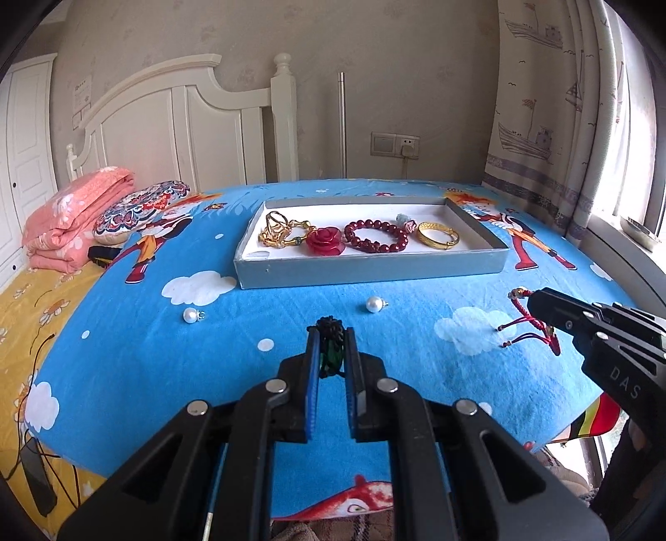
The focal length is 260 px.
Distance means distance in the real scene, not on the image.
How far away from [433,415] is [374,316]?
149mm

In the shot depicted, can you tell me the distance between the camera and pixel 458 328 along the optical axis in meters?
0.195

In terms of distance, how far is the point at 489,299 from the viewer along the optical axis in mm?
224

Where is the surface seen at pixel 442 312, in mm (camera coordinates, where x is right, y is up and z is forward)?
(98, -34, 212)

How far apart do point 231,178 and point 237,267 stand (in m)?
0.834

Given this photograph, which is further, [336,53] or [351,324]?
[336,53]

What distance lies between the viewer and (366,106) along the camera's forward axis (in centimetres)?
76.2

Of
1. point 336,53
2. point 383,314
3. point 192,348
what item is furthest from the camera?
point 336,53

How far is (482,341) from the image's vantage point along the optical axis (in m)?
0.182

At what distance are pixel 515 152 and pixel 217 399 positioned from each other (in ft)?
2.626

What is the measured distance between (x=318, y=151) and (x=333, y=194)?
1.594 ft

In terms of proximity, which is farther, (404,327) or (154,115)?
(154,115)

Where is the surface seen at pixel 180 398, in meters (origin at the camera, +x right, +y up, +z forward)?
(-0.106, -0.087, 0.143)

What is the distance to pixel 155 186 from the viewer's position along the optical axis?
72.1 cm

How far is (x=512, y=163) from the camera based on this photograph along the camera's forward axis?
20.86 inches

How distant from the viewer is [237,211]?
1.395 feet

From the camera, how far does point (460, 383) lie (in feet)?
0.500
